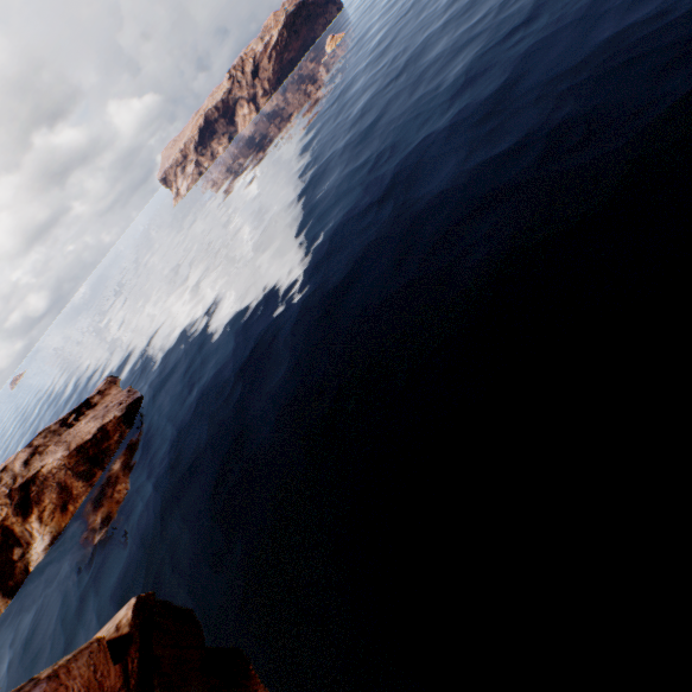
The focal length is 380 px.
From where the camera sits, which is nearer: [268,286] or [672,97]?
[672,97]

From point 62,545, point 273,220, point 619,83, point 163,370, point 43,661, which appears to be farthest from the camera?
point 273,220

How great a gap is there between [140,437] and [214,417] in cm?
1471

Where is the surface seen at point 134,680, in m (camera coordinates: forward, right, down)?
(17.81, -10.27, 16.24)

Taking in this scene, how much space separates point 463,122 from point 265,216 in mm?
32862

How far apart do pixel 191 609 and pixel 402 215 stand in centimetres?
2951

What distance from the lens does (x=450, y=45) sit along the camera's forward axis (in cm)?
4360

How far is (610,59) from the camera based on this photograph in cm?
2359

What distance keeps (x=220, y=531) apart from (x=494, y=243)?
23.4 metres

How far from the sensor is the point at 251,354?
33.8 metres

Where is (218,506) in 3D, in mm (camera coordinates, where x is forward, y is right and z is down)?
(24530, -8368, 10534)

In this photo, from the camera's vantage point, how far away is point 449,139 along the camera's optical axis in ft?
103

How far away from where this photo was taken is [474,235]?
22.8 metres

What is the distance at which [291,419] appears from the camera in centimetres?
2450

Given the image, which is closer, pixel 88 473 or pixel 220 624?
pixel 220 624

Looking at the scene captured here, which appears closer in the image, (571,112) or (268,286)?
(571,112)

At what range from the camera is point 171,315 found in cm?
6152

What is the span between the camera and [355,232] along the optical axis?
33556mm

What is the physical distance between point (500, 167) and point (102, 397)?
5984cm

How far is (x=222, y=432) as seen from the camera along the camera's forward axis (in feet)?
96.8

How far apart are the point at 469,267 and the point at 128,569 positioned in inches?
1249

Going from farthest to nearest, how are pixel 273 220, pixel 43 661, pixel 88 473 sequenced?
1. pixel 273 220
2. pixel 88 473
3. pixel 43 661

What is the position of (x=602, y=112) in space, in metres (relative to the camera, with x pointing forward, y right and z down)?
(21.52, 14.05, -12.83)
